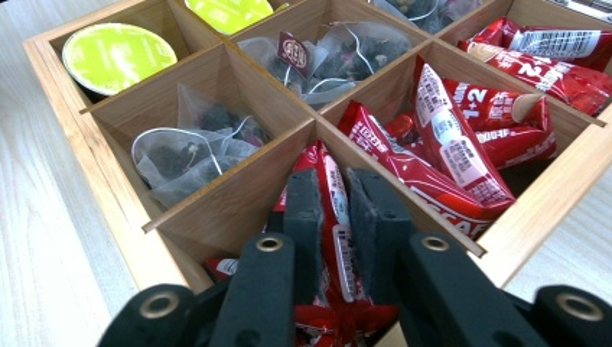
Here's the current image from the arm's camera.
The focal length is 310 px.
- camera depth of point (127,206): 0.104 metres.
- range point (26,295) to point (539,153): 0.251 metres.
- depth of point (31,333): 0.155 metres.
